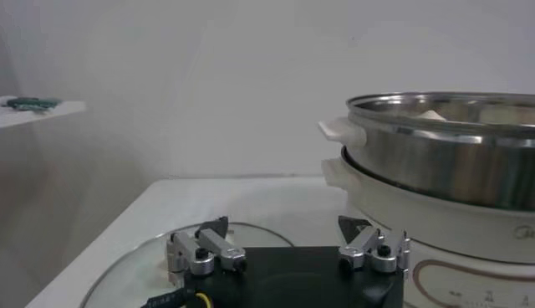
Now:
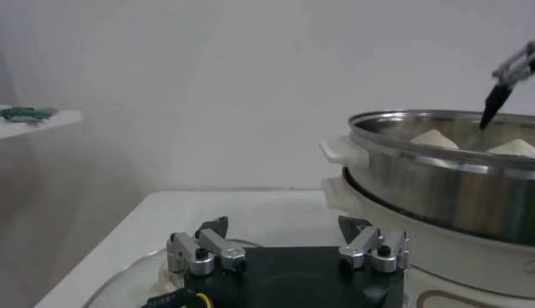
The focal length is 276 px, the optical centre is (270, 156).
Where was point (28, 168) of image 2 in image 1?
[32, 160]
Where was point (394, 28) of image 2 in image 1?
[393, 12]
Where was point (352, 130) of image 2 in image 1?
[350, 111]
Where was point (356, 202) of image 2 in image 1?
[355, 180]
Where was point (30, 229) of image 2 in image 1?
[37, 220]
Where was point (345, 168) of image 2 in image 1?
[344, 149]
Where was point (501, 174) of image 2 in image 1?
[494, 143]
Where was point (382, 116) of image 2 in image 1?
[380, 99]
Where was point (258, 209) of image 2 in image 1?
[260, 195]
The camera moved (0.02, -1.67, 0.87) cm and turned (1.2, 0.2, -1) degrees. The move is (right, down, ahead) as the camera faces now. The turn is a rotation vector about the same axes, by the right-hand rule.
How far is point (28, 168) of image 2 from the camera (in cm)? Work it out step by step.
Same point in image 1: (32, 160)
Lens distortion: small
With the camera's turn undone = (32, 160) rotated by (-1.2, -0.2, 1) degrees = (30, 162)
Shift in y = 162 - 168 = -6 px, too small to triangulate
Estimated depth ≈ 69.4 cm
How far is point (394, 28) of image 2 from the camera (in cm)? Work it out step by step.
Same point in image 1: (393, 12)
Lens distortion: small
With the camera's turn undone = (393, 12) rotated by (-1.2, -0.2, 1) degrees = (393, 22)
Shift in y = 22 - 28 = -6 px, too small to triangulate
Estimated depth ≈ 58.4 cm
